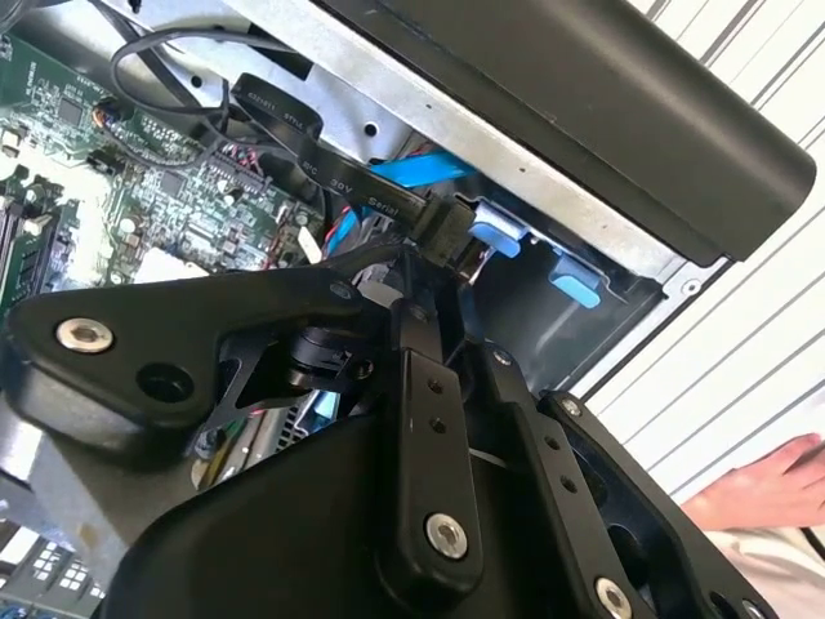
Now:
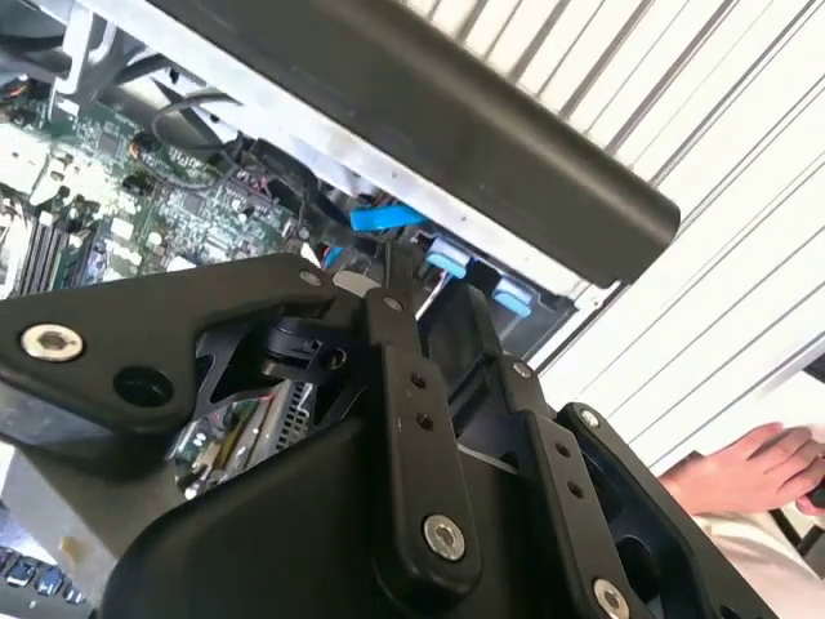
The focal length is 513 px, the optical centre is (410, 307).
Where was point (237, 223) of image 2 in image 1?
[224, 207]
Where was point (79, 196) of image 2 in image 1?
[38, 177]
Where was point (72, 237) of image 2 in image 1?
[28, 224]
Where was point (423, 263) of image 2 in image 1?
[461, 240]
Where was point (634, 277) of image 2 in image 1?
[748, 252]
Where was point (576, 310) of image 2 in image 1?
[665, 297]
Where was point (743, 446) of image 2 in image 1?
[779, 459]
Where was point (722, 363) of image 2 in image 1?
[773, 367]
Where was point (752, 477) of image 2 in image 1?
[787, 493]
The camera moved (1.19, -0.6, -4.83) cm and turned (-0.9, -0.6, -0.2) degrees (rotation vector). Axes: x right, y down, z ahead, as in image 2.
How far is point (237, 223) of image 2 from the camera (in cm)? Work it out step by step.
Match in image 1: (224, 207)
Lens distortion: small
Without the rotation = (224, 207) rotated by (0.9, 0.6, 0.2) degrees = (230, 198)
Parallax in y = 198 - 223 = -25 px
Pixels from centre = 198 - 307 = -109 px
Depth = (focal length × move down - pixels from centre × move ahead) / parallax = (513 × (-0.6) - (-109) × (-4.83)) / (-25) = (-307.8 - 526.47) / (-25) = -834.27 / (-25) = 33.4 cm
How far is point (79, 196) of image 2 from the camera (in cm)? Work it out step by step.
Match in image 1: (38, 177)
Lens distortion: small
Without the rotation = (38, 177) rotated by (0.9, 0.6, 0.2) degrees = (45, 168)
Parallax in x = 45 - 79 = -34 px
Pixels from centre = 45 - 410 = -365 px
Depth = (focal length × move right - pixels from centre × move ahead) / parallax = (513 × 1.19 - (-365) × (-4.83)) / (-34) = (610.47 - 1762.95) / (-34) = -1152.48 / (-34) = 33.9 cm
